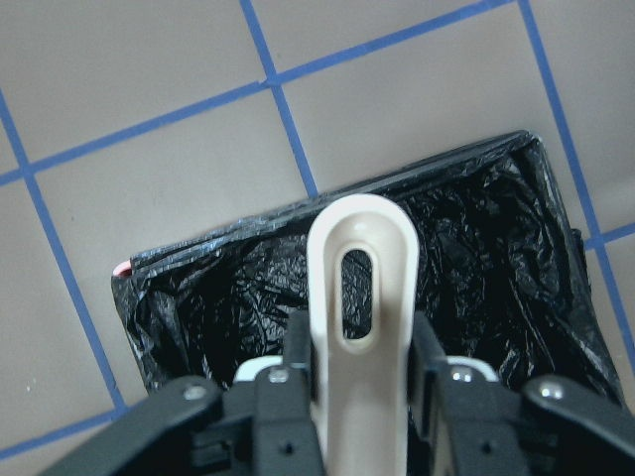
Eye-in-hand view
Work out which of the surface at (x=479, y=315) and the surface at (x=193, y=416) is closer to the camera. the surface at (x=193, y=416)
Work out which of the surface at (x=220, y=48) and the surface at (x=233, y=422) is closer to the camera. the surface at (x=233, y=422)
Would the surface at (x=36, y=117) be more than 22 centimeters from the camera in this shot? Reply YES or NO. YES
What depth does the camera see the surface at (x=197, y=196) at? roughly 41.5 centimeters
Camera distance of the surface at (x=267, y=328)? roughly 40.1 centimeters
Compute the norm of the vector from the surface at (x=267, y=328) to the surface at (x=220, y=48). roughly 25.5 centimeters
